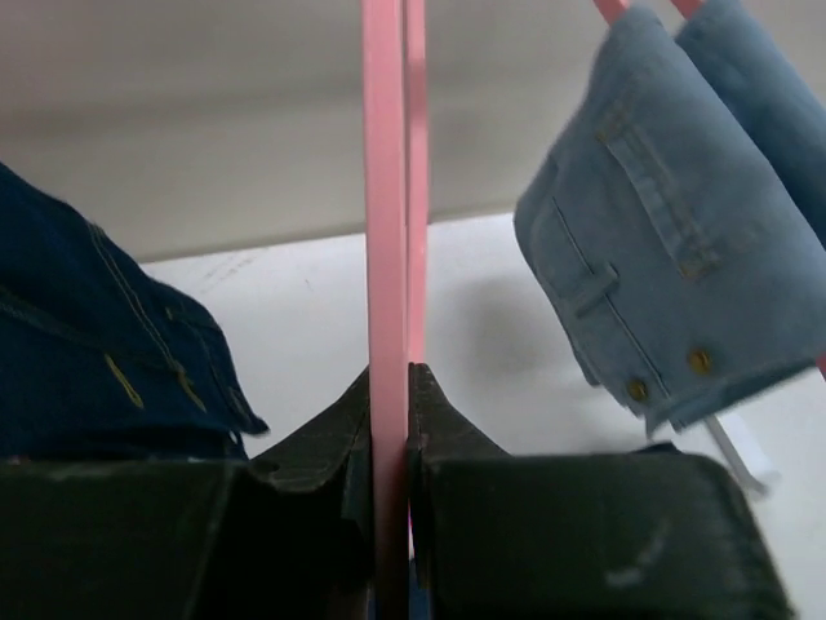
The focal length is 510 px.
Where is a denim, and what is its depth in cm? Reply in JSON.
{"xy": [669, 248], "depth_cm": 29.1}
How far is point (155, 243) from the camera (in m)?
0.64
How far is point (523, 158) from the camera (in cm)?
65.4
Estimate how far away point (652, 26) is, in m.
0.30
